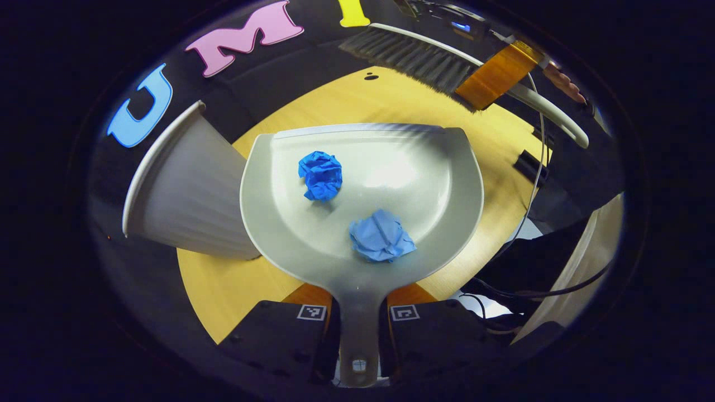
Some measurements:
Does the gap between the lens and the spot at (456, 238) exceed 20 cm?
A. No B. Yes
A

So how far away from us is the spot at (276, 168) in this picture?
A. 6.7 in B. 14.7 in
A

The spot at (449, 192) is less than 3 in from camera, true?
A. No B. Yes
A

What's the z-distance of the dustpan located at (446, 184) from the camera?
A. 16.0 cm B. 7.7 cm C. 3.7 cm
A

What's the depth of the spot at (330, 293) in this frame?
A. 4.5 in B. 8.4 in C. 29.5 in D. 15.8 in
A

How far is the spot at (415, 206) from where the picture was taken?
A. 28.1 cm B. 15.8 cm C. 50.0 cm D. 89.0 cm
B

